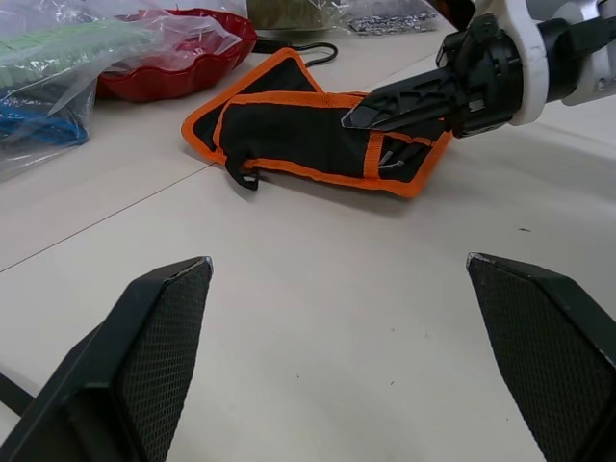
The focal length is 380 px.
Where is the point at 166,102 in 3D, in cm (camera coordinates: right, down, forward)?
(-16.6, -15.0, 44.1)

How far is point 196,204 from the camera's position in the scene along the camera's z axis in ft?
0.960

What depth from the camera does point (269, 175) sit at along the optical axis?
1.043 feet

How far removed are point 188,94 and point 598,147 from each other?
0.430 metres

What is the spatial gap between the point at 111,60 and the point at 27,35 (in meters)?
0.127

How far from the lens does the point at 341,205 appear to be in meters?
0.283

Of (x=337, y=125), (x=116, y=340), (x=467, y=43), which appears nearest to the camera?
(x=116, y=340)

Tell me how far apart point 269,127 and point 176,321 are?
0.800 ft

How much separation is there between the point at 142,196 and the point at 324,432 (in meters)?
0.229

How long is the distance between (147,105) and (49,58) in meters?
0.105

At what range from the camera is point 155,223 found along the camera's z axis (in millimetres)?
279

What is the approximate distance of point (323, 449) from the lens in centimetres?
15.9

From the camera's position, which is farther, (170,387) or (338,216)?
(338,216)

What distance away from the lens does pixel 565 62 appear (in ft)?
0.727

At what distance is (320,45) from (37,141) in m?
0.379

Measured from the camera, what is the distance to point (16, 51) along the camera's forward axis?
0.359 metres

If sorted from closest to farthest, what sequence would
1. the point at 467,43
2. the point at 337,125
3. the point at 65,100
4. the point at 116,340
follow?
the point at 116,340, the point at 467,43, the point at 337,125, the point at 65,100

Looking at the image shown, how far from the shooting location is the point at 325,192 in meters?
0.297

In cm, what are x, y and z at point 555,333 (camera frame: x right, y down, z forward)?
(4.5, 1.8, 6.7)

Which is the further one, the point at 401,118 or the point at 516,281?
the point at 401,118

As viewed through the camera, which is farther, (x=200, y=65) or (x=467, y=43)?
(x=200, y=65)

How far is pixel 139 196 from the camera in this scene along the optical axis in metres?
0.304

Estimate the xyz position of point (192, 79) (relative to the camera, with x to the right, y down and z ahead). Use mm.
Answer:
(-124, -162, 403)
